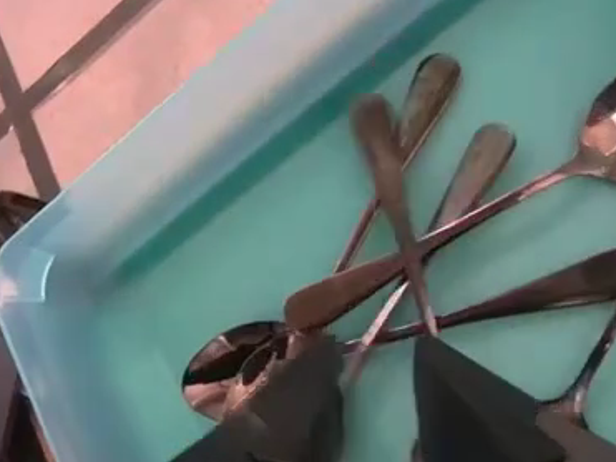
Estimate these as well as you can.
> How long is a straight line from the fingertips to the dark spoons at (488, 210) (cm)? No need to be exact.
About 11 centimeters
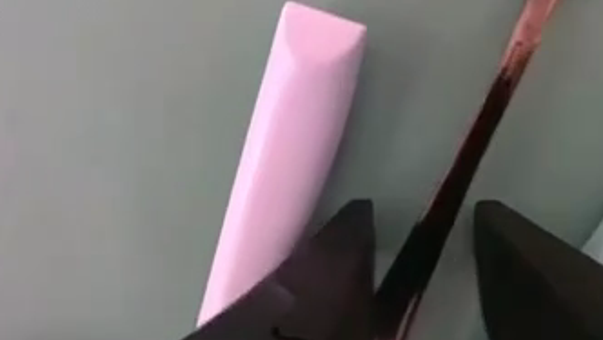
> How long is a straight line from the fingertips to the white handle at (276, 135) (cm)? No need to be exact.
About 3 centimeters
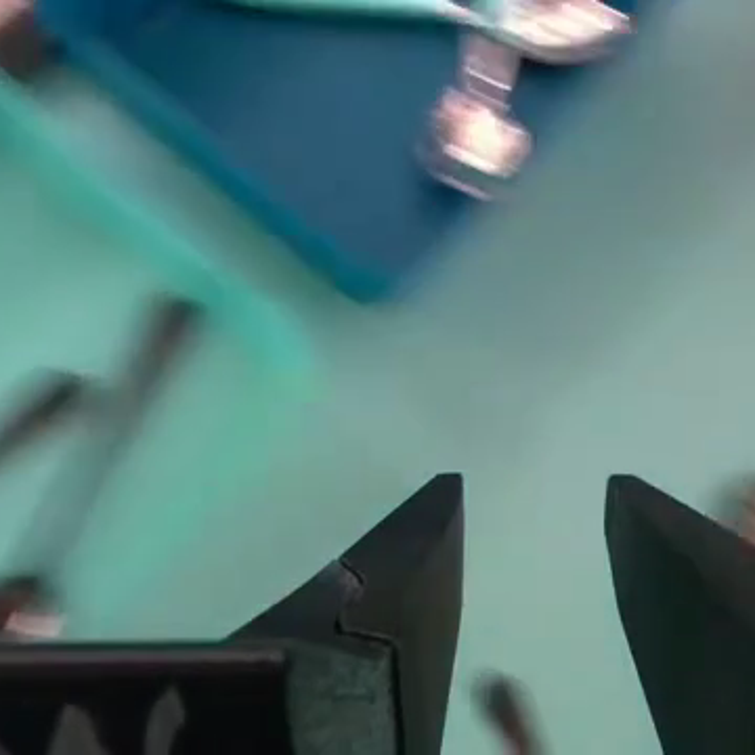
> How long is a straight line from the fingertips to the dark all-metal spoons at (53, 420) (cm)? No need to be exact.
About 23 centimeters
